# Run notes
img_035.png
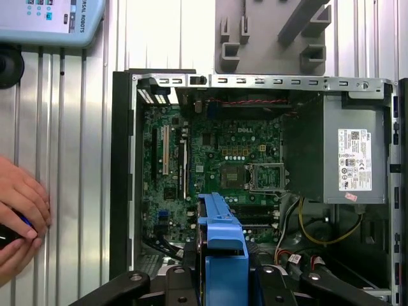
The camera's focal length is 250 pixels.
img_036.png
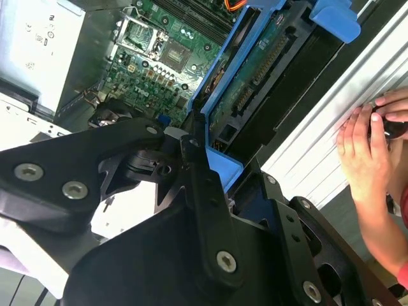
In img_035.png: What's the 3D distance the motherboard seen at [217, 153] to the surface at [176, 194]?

The vector from the motherboard seen at [217, 153] to the surface at [176, 194] has a length of 10.2 centimeters.

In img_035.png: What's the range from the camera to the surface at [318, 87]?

The camera is separated from the surface at [318, 87] by 30.5 centimeters.

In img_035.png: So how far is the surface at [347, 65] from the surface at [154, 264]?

The actual distance between the surface at [347, 65] and the surface at [154, 264] is close to 50.6 centimeters.

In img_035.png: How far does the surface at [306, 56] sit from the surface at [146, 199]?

The surface at [146, 199] and the surface at [306, 56] are 38.7 centimeters apart.

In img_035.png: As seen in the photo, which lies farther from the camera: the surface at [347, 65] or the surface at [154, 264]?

Between the surface at [347, 65] and the surface at [154, 264], the object deeper in the scene is the surface at [347, 65].

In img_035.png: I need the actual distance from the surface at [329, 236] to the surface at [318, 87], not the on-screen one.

Measured in 3D, the distance from the surface at [329, 236] to the surface at [318, 87] is 29.5 centimeters.

